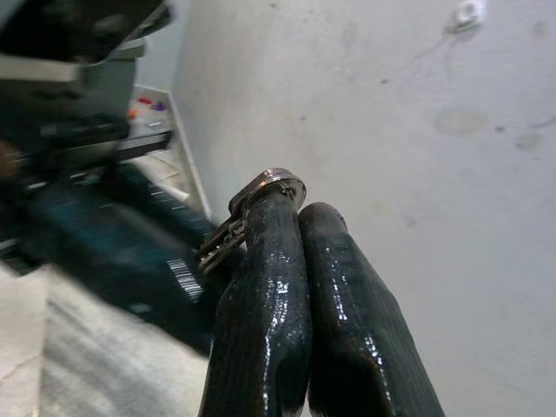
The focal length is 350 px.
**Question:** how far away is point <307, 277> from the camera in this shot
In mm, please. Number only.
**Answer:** 68

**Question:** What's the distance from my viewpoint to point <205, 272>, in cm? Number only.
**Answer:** 10

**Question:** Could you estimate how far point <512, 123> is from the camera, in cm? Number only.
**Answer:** 45

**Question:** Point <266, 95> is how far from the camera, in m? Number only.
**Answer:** 1.03

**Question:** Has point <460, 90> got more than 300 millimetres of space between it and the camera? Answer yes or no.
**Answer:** Yes

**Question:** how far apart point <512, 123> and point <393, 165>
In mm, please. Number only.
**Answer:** 193

